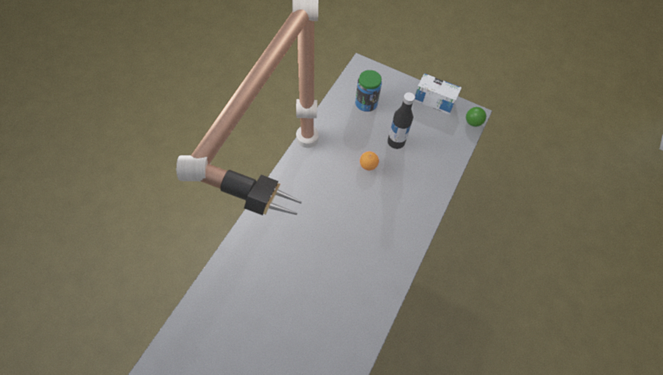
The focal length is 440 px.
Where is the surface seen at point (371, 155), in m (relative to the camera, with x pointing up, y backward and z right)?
(0.098, -1.374, 0.125)

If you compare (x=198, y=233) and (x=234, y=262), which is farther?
(x=198, y=233)

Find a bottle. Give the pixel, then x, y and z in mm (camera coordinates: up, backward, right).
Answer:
[401,123], at (194, -1332, 211)

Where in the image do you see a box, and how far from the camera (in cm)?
(436,94), 147.5 cm

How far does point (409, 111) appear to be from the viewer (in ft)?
4.276

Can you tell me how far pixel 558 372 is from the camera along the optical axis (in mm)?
1743

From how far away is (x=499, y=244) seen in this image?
198.4 cm

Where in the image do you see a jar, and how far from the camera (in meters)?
(368,91), 1.421 meters

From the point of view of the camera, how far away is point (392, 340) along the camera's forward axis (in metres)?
1.779

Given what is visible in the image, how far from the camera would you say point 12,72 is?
7.703 ft

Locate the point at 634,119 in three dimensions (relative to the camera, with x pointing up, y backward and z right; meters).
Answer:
(0.362, -2.339, 1.602)

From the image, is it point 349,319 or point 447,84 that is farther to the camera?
point 447,84

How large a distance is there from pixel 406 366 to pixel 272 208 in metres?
1.109

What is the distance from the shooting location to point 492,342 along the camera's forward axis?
70.38 inches

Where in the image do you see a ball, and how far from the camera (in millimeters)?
(475, 116), 1455 millimeters

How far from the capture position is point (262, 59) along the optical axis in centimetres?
101.7

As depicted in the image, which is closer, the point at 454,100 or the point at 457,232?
the point at 454,100

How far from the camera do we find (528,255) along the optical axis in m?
1.965

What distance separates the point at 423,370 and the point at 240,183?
3.938ft

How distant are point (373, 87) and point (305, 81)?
284 millimetres

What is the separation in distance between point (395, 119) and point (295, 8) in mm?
458
